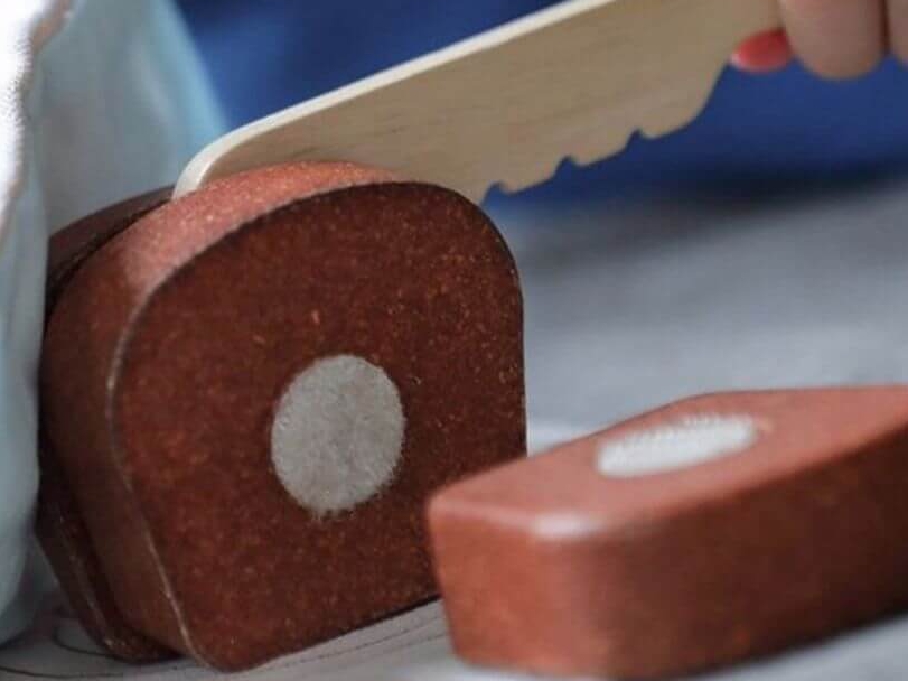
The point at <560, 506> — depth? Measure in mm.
365
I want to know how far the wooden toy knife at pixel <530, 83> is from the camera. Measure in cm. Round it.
44
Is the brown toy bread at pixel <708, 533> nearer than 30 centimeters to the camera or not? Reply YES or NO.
NO
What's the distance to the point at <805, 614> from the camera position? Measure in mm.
365
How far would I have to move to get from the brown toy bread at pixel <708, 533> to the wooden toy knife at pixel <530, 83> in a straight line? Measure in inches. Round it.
4
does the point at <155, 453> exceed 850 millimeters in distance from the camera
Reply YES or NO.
NO
